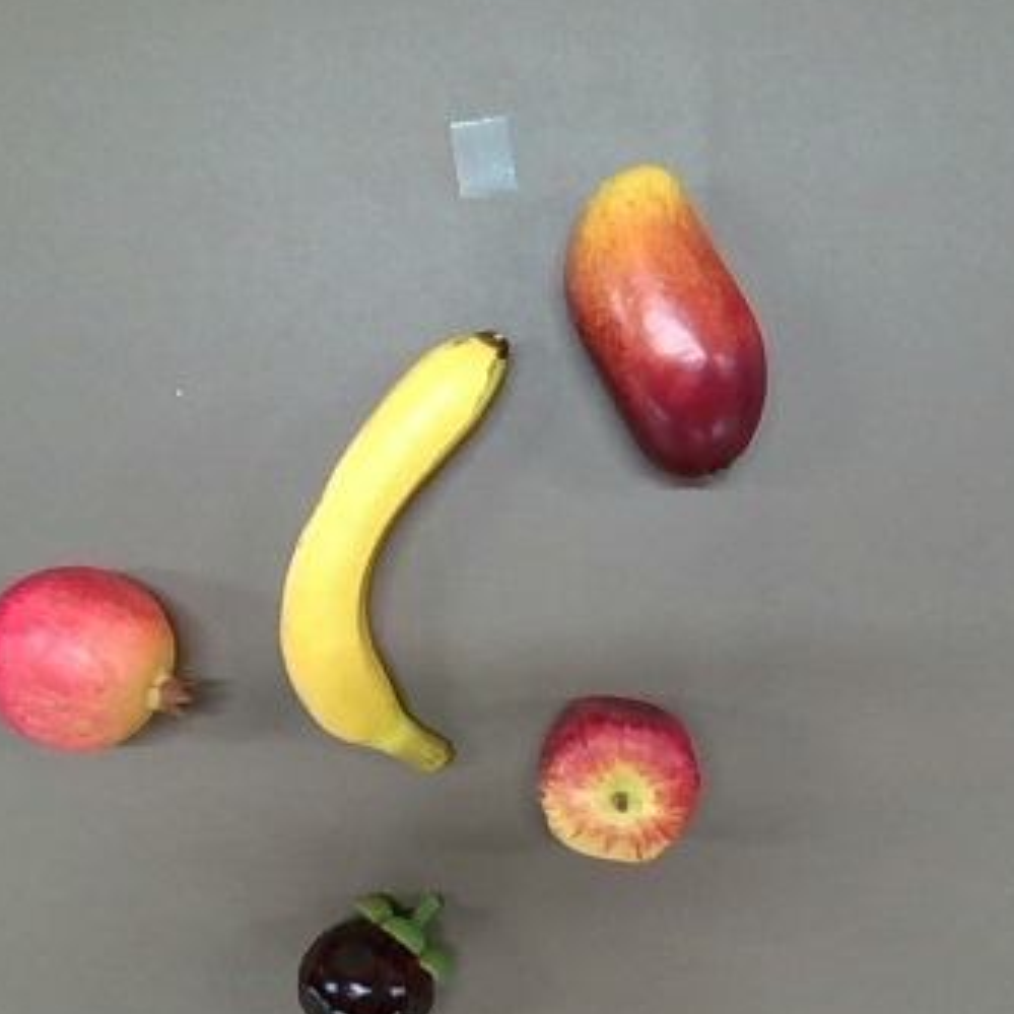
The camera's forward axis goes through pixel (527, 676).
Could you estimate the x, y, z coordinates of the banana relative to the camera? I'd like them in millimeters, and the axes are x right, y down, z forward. (-38, -110, 478)
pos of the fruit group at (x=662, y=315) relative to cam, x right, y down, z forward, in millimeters (51, -138, 449)
